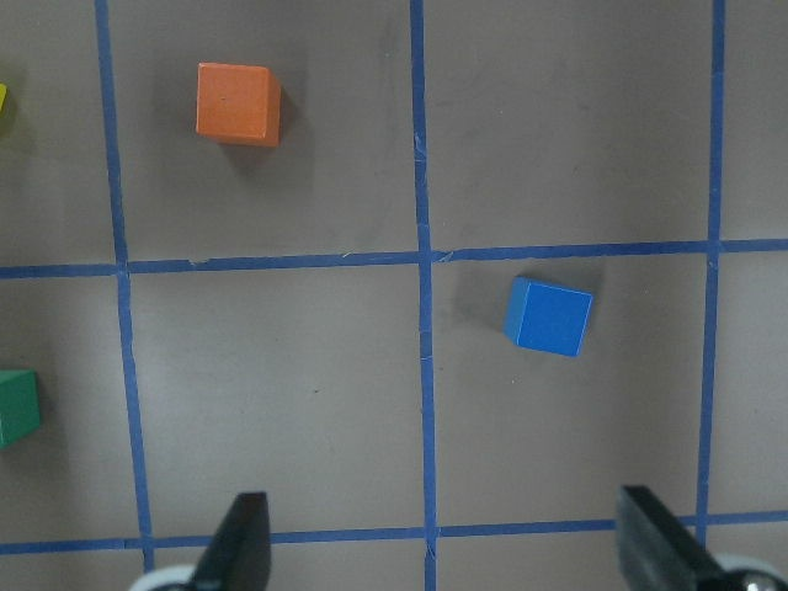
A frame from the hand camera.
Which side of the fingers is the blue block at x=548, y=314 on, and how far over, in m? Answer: Something like 0.099m to the right.
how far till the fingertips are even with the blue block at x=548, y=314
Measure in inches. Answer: 10.5in more.
